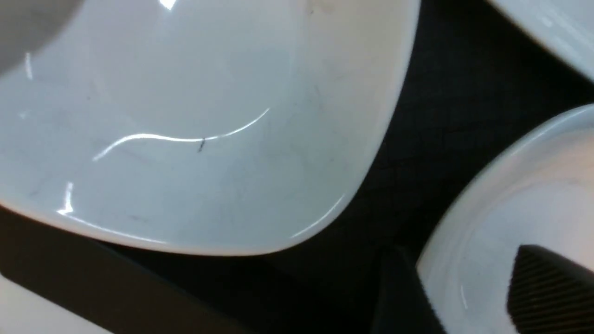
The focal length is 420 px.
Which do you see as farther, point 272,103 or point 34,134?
point 272,103

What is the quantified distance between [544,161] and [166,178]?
5.46 inches

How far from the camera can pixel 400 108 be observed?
0.501 feet

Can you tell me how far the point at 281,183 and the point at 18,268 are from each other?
81 mm

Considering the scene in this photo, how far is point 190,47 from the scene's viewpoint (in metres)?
0.134

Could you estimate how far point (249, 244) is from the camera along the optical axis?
124 millimetres

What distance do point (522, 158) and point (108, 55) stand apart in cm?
14.2

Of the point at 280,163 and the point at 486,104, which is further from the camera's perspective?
the point at 486,104

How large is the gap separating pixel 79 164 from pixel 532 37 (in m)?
0.158

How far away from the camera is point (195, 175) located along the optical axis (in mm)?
134

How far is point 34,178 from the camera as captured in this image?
0.115m

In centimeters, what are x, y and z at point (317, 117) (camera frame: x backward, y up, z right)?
(-13.4, 1.8, 0.6)

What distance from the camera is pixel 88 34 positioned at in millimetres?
127

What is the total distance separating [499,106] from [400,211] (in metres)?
0.054

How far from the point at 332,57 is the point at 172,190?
0.214 feet

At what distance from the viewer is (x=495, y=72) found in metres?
0.155

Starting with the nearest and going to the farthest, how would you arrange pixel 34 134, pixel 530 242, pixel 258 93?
pixel 34 134 < pixel 258 93 < pixel 530 242

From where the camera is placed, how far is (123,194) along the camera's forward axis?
12.5cm

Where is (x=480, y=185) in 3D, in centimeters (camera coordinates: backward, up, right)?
(-14.7, -0.5, 6.4)

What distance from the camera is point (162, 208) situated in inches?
5.00

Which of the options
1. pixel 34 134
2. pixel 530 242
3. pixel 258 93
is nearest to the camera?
pixel 34 134

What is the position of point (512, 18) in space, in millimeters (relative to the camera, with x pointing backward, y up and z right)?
(-148, 54, 75)

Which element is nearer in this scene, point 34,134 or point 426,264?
point 34,134
